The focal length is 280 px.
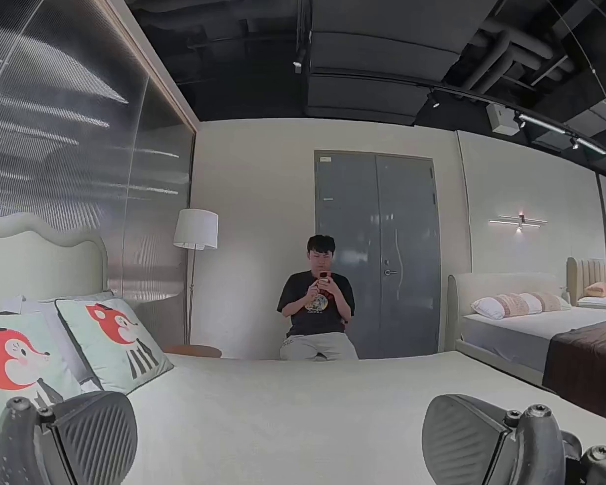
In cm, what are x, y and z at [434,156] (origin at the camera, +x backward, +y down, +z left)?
(-318.3, -107.9, -163.3)

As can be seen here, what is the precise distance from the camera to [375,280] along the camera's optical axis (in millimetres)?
2975

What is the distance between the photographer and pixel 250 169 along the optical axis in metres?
3.068

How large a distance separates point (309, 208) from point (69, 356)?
260.4 cm

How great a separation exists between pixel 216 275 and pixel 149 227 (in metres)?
0.994

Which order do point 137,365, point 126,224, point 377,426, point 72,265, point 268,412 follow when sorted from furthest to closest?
point 126,224
point 72,265
point 137,365
point 268,412
point 377,426

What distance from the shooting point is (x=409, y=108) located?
113.84 inches

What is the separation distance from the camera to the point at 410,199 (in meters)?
3.101

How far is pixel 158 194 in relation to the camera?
7.322 ft

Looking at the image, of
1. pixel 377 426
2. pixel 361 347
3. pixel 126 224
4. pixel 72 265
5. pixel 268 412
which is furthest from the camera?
pixel 361 347

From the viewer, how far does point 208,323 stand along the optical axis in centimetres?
277.0

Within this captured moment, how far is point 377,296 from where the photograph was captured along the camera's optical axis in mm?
2955

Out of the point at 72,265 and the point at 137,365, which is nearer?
the point at 137,365

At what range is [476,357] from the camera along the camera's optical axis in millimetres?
2285

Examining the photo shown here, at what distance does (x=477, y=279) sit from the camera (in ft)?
9.282

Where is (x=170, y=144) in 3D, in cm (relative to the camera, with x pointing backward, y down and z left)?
(-243.7, -97.6, 126.9)

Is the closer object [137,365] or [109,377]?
[109,377]

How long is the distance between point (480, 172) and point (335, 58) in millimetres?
2359

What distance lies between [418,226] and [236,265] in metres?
2.073

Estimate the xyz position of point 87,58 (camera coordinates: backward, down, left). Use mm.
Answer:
(-1090, -1121, 1221)

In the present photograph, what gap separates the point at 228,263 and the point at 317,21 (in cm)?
242.5

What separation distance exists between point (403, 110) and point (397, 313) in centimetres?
231.3

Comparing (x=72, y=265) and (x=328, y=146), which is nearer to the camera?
(x=72, y=265)
